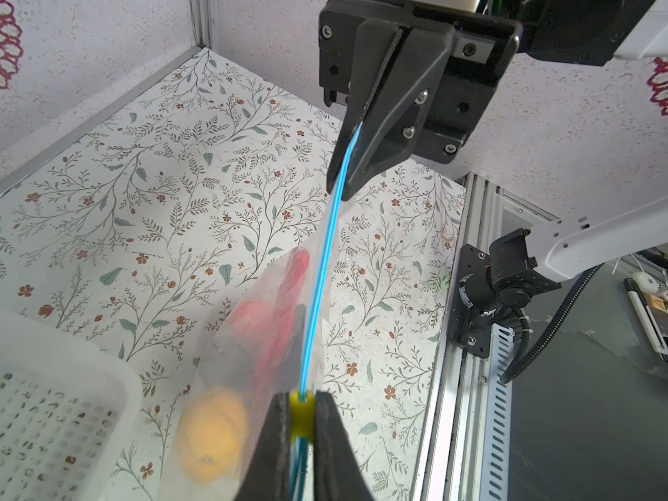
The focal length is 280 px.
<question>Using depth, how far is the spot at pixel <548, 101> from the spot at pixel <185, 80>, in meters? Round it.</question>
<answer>0.73 meters</answer>
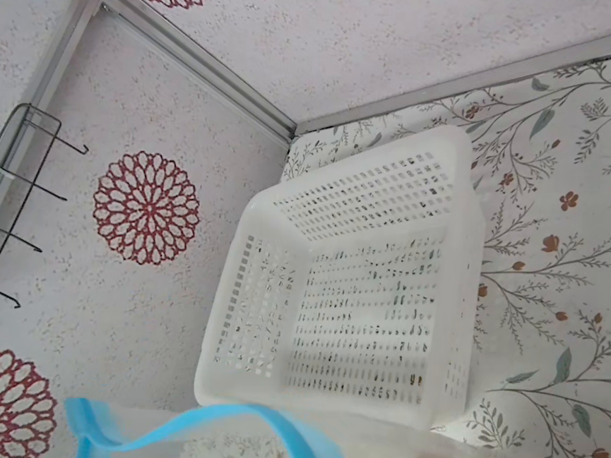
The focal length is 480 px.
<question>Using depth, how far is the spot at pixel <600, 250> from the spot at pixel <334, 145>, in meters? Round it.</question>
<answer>0.45 meters</answer>
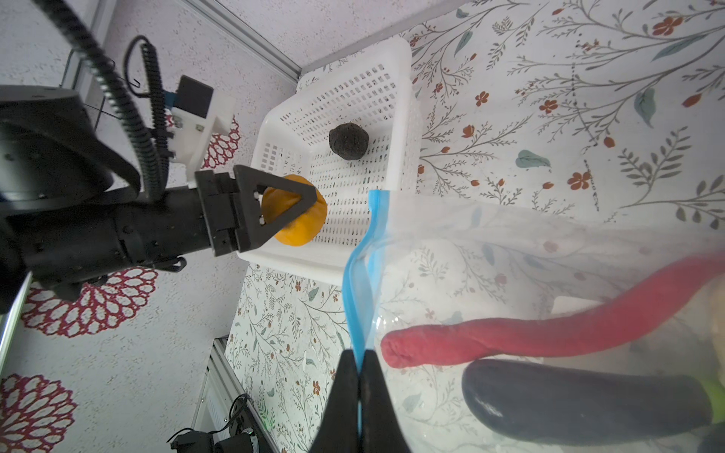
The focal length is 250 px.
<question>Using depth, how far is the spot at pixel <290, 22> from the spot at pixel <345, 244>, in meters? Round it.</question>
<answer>0.49 meters</answer>
